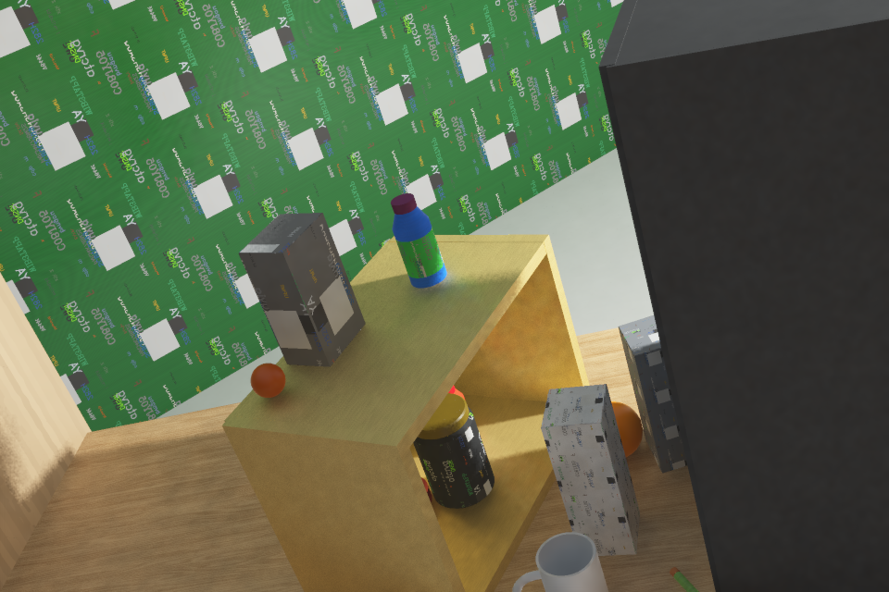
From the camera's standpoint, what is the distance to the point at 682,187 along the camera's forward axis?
35.99 inches

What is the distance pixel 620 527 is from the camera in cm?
125.1

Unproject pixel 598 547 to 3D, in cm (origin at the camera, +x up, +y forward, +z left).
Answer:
(-29.7, 127.6, -18.2)

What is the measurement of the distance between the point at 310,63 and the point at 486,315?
2192 mm

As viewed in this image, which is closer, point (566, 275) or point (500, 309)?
point (500, 309)

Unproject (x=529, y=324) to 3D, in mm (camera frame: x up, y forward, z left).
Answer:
(-38, 1466, -115)

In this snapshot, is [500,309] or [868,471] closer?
[868,471]

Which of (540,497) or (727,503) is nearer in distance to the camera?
(727,503)

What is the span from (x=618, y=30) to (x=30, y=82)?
2318 mm

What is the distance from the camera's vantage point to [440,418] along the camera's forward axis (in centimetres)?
134.8

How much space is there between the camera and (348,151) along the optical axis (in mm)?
3437

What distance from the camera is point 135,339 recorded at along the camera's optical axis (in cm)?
323.4

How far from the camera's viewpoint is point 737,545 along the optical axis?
1129mm

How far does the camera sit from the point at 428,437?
1.339 meters

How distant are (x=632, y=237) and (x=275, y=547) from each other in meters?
2.221

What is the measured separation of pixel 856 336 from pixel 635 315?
2.134 meters

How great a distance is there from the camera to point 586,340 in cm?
166.8

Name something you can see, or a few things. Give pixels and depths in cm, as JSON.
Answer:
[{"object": "jar", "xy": [455, 455], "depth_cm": 134.8}, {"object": "ball", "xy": [268, 380], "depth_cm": 122.0}]
